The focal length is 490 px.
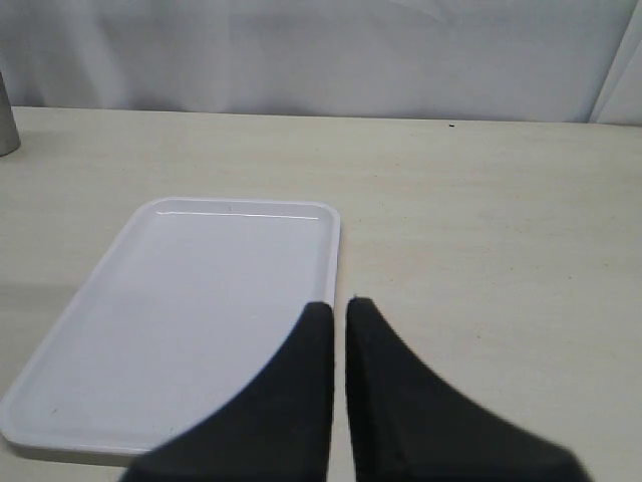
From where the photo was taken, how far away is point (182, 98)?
0.735 meters

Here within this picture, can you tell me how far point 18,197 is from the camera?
541mm

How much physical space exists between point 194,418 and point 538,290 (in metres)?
0.285

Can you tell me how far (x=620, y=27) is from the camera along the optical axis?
601mm

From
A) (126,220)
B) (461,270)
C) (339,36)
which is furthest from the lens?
(339,36)

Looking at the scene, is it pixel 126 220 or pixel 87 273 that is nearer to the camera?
pixel 87 273

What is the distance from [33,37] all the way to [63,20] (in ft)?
0.200

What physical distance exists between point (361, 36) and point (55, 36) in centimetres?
42.9

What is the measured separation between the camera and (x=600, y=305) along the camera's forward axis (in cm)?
39.6

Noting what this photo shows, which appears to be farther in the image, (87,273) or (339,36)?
(339,36)

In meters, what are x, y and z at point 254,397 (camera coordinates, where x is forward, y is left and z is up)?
(0.073, 0.010, -0.026)

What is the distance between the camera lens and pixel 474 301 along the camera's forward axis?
1.314 ft

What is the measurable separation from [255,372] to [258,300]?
7.1 cm

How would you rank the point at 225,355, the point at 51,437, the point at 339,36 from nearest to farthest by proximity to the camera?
the point at 51,437 → the point at 225,355 → the point at 339,36

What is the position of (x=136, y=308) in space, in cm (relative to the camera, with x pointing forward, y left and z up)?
(39.5, 14.5, -7.0)

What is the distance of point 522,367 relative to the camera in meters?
0.347

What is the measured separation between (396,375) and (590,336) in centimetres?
35.1

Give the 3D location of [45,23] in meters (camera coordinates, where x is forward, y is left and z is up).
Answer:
(0.691, 0.379, 0.272)

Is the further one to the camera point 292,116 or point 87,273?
point 292,116

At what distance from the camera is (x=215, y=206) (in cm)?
50.1

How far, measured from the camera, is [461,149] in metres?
0.629

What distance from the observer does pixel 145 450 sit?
0.964ft

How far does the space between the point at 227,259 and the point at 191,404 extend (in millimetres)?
147
